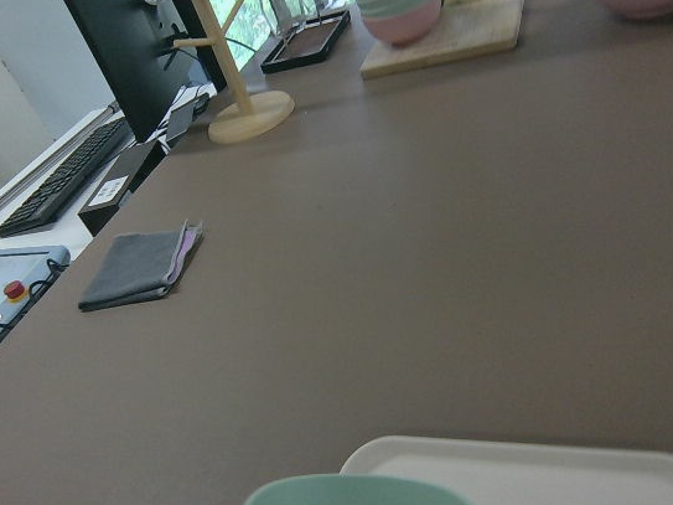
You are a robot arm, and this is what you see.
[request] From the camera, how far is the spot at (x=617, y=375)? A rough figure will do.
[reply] 389 millimetres.
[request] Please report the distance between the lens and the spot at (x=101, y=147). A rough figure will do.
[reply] 1287 millimetres.
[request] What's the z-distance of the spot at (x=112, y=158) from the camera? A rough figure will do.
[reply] 1270 millimetres.
